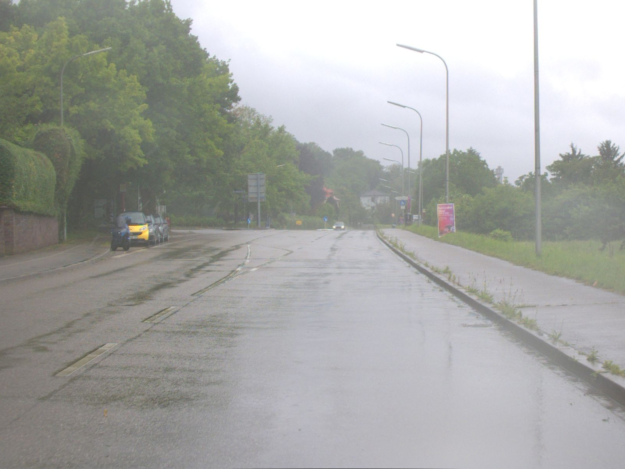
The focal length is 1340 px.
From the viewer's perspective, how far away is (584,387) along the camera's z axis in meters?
11.6

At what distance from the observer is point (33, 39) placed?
6503cm

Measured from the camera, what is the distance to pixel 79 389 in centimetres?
1131

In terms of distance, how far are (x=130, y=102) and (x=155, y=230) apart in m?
10.4

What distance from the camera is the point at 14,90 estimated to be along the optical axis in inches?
2139

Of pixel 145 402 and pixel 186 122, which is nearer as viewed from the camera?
pixel 145 402

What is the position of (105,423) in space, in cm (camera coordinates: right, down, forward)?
(-147, 133, 954)

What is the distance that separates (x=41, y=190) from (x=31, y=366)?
3483 cm

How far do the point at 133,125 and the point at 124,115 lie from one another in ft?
2.11

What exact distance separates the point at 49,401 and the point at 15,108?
44.4 m

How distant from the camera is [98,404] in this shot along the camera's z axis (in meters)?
10.4

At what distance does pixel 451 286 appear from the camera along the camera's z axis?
27.3 m

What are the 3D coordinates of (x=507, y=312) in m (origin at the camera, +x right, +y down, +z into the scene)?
(2.71, 1.08, 18.52)

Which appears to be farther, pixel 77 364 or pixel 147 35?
pixel 147 35

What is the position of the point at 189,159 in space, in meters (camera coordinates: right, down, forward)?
(-6.98, -4.25, 76.17)

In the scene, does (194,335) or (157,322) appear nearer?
(194,335)

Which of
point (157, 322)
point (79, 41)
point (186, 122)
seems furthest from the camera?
point (186, 122)

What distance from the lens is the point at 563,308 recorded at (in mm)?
18694

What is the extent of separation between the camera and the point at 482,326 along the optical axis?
1803 cm

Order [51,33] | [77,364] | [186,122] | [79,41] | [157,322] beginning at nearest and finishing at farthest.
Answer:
[77,364], [157,322], [79,41], [51,33], [186,122]

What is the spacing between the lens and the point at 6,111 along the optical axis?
5363 centimetres

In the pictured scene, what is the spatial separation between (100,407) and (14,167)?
111 ft

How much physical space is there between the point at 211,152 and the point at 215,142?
2.40 feet
